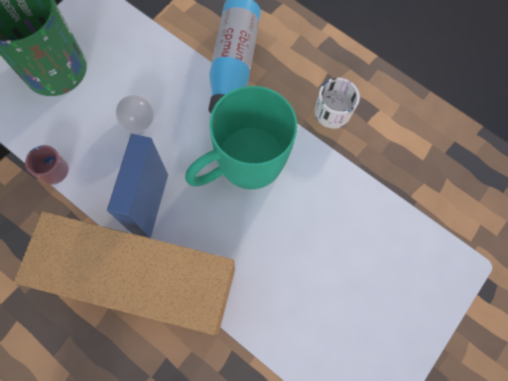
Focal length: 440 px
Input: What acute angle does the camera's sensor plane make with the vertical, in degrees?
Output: about 72 deg
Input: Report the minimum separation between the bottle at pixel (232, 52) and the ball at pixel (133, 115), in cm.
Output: about 5.8 cm
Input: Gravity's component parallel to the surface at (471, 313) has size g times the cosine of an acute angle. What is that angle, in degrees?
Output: about 89 deg
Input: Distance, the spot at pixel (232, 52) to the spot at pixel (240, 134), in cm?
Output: about 8.7 cm
